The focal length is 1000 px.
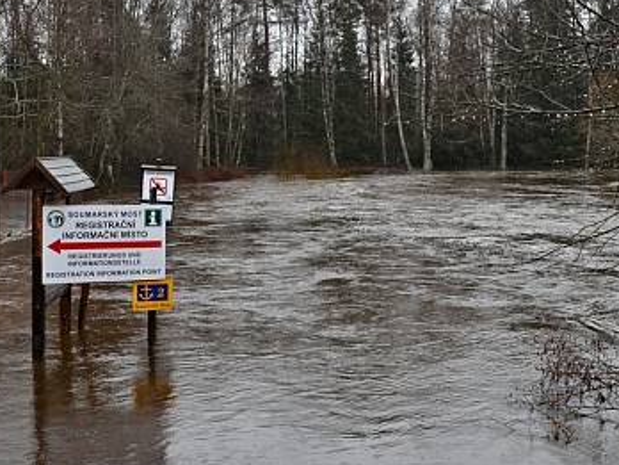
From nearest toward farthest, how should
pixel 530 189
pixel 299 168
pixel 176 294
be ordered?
pixel 176 294, pixel 530 189, pixel 299 168

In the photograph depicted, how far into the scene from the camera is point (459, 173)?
169ft

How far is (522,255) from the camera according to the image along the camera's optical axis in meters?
18.7

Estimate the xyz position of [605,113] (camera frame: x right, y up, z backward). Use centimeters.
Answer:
(111, 44, -365)

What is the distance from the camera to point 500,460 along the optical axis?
285 inches

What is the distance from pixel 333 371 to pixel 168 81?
37.3 metres

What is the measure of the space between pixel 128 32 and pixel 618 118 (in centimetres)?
4338

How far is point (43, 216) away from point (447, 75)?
6.57m

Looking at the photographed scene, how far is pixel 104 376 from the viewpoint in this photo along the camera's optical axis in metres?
9.75

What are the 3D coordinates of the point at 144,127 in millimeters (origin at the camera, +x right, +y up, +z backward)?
(-6972, 4497, -42907)

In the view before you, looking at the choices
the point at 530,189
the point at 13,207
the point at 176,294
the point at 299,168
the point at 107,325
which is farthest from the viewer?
the point at 299,168

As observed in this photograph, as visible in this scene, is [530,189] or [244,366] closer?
[244,366]

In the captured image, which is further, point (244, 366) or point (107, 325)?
point (107, 325)

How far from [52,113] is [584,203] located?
20.4 m

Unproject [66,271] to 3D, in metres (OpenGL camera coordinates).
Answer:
(-2.33, -0.37, -9.87)

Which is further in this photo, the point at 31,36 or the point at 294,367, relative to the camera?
the point at 31,36

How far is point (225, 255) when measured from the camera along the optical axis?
1927 centimetres

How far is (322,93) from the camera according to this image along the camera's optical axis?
192 feet

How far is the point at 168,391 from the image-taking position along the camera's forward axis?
9233 mm

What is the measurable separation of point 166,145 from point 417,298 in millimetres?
33356

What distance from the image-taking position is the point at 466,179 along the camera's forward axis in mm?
45920

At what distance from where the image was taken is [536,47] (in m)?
3.62

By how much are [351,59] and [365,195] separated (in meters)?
25.0
